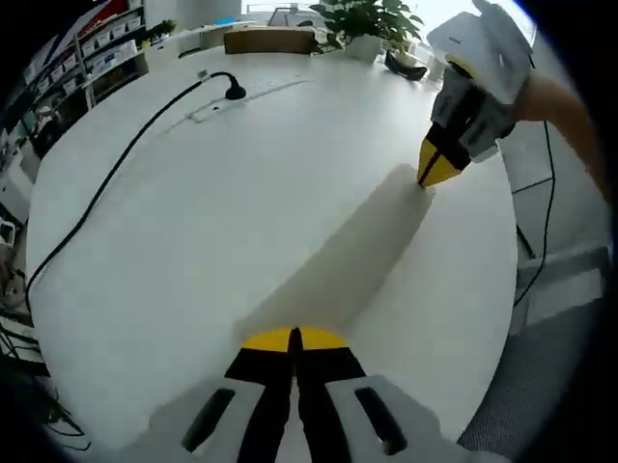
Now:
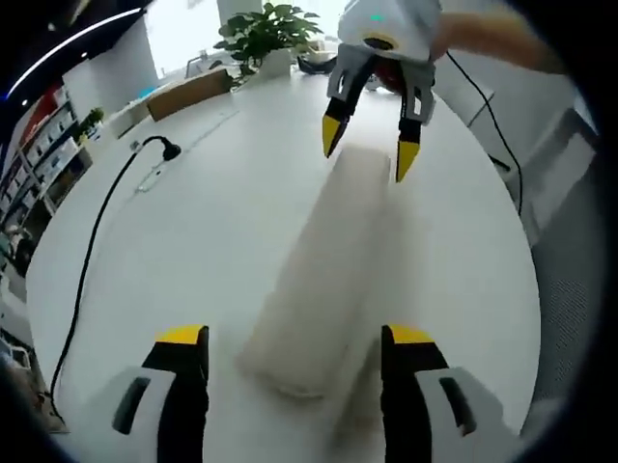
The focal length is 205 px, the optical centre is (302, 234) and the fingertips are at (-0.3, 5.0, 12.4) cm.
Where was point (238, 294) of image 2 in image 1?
[258, 266]
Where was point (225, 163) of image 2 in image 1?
[286, 127]
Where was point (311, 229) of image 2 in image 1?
[346, 230]
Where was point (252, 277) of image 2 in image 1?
[276, 254]
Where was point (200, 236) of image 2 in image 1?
[240, 191]
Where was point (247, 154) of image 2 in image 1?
[310, 128]
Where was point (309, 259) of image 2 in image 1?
[335, 261]
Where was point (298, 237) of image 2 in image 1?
[332, 234]
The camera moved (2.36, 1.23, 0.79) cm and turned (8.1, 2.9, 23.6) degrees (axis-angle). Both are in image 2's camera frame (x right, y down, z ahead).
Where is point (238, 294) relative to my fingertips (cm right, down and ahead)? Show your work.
In image 1: (258, 266)
Lens distortion: too large to triangulate
Estimated depth ~ 14.9 cm
Right of the camera ~ -5.0 cm
Down from the camera ~ 4.7 cm
Offset = (right, down, depth) - fingertips = (-5.0, 4.7, 14.9) - (-0.3, 5.0, 12.4) = (-4.7, -0.3, 2.5) cm
Between the fingers? no
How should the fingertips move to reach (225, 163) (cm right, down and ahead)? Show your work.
In image 1: (286, 127)
Lens distortion: too large to triangulate
Estimated depth ~ 25.7 cm
Right of the camera ~ -10.7 cm
Down from the camera ~ -9.8 cm
Offset = (right, down, depth) - fingertips = (-10.7, -9.8, 25.7) - (-0.3, 5.0, 12.4) = (-10.4, -14.8, 13.3) cm
Between the fingers? no
